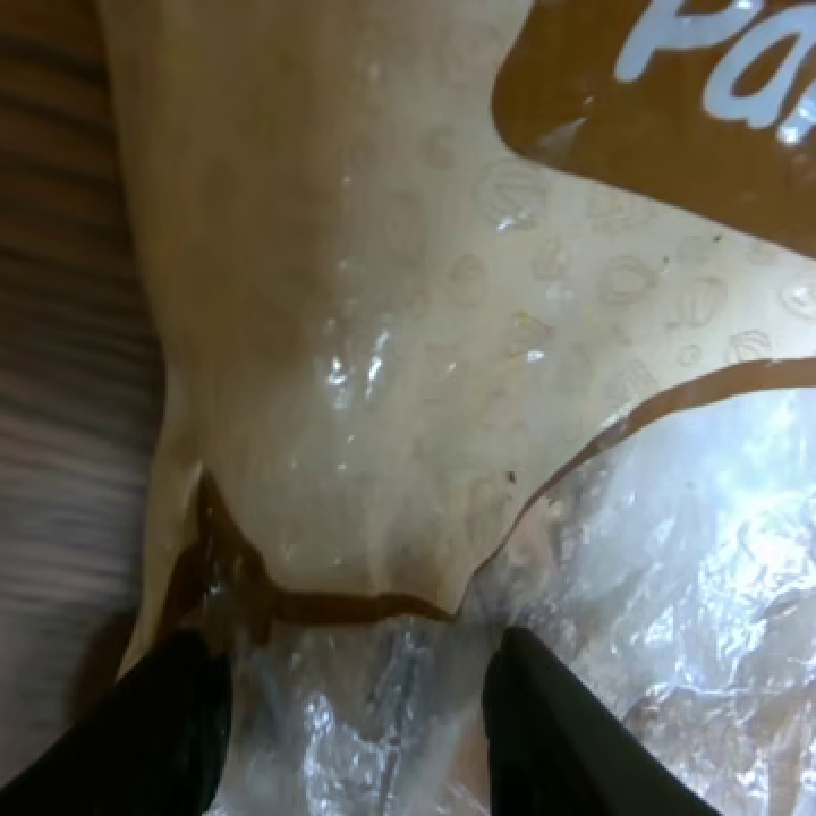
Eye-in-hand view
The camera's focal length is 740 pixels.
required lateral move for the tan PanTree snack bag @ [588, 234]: Right.
